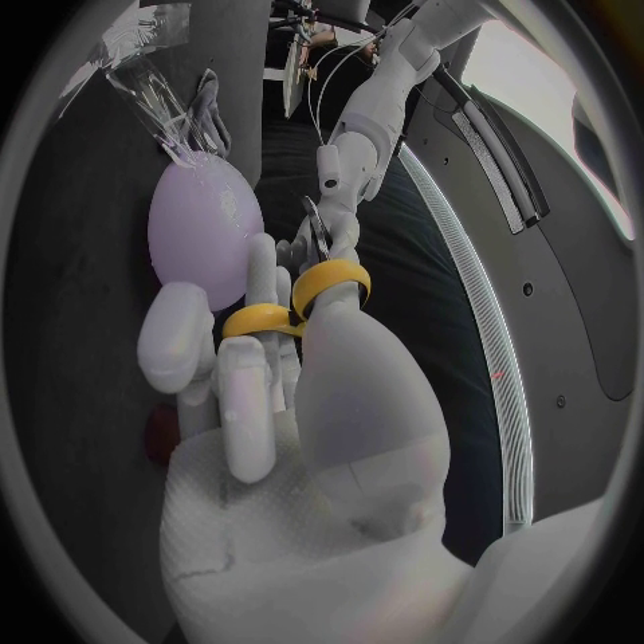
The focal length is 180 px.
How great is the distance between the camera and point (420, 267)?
121.3cm

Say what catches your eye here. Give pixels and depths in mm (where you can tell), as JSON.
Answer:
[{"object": "balloon", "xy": [204, 228], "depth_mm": 154}, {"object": "blades", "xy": [317, 228]}]

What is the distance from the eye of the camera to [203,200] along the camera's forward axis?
0.145 metres

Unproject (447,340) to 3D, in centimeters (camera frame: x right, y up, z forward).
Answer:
(87.5, -9.8, 102.5)

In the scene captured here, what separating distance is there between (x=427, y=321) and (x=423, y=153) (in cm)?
189.2

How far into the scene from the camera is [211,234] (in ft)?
0.525

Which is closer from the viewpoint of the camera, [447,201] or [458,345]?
[458,345]

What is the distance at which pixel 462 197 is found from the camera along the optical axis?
1.216 metres

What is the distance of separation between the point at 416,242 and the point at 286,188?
109.5cm

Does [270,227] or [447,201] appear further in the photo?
[447,201]

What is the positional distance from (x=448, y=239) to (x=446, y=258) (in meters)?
0.212

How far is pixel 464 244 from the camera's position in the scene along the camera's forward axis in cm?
124.6

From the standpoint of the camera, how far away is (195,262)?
0.539ft

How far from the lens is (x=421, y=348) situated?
0.945 m

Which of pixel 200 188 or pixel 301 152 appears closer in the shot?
pixel 200 188

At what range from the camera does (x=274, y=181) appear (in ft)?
3.907

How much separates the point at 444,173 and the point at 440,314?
1.346m

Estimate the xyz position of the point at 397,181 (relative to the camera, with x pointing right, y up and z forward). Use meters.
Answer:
(0.932, 1.292, 1.726)
